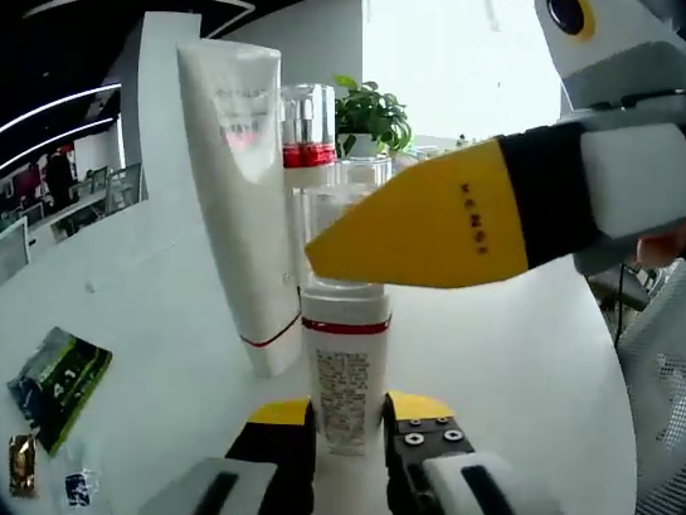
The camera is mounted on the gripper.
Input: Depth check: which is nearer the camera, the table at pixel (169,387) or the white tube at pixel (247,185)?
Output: The white tube
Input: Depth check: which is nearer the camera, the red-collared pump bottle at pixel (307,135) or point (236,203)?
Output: Point (236,203)
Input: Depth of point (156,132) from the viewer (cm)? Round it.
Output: 191 centimeters
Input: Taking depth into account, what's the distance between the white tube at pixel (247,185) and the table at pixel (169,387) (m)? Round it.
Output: 0.14 meters
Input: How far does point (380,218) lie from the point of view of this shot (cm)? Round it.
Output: 5 centimeters
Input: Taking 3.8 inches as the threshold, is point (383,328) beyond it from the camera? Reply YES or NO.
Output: NO
